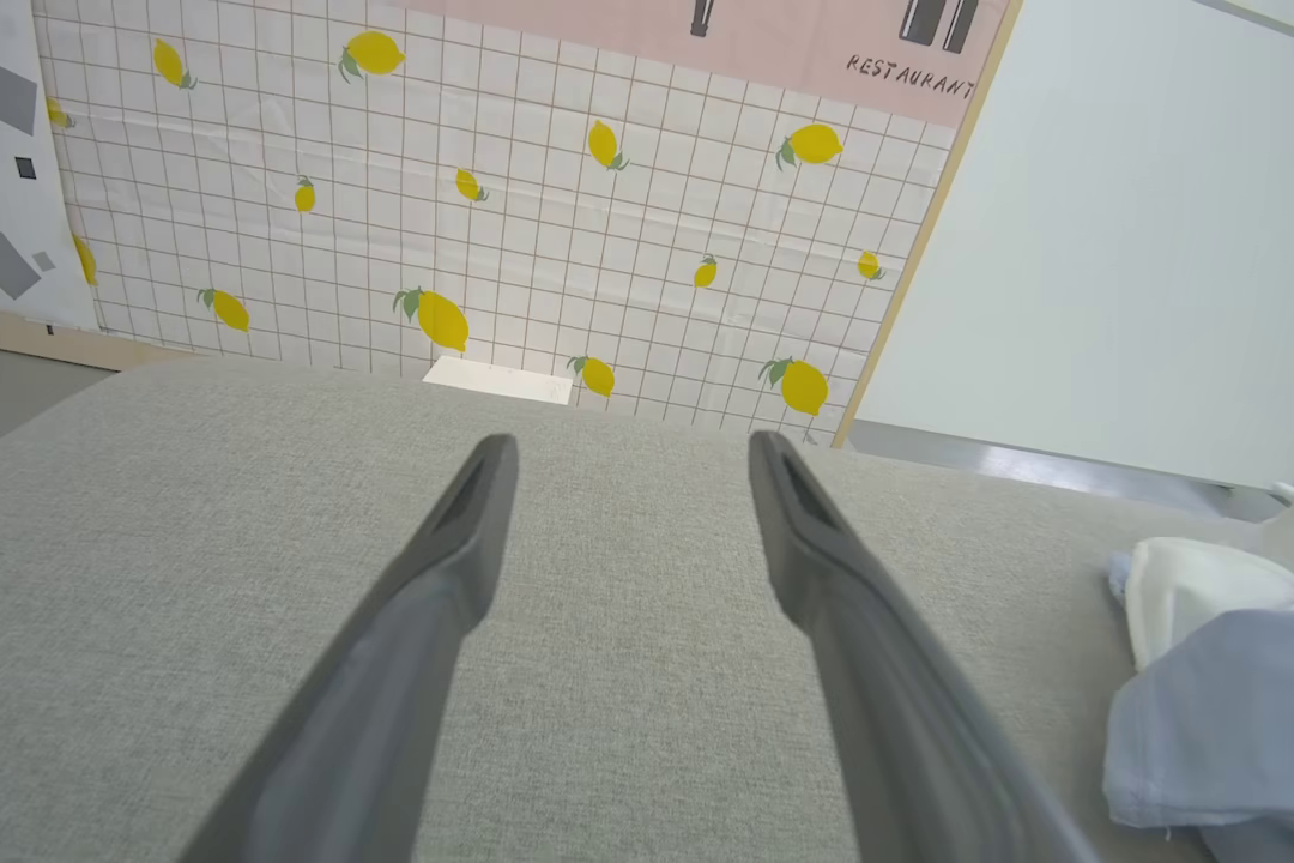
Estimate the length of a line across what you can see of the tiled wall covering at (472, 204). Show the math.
True span: about 124.6 cm
Edge pixels: (57, 142), (901, 269)
Apparent span = sqrt((901 - 57)^2 + (269 - 142)^2) = 854 px
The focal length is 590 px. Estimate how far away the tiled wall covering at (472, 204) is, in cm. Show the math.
Distance from the camera = focal length * true span / apparent span = 590 * 124.6 / 854 = 86.1 cm
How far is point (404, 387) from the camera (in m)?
0.426
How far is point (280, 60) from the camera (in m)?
0.758
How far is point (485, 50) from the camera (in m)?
0.747
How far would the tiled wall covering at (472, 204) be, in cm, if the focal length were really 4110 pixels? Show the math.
Distance from the camera = focal length * true span / apparent span = 4110 * 124.6 / 854 = 599.7 cm
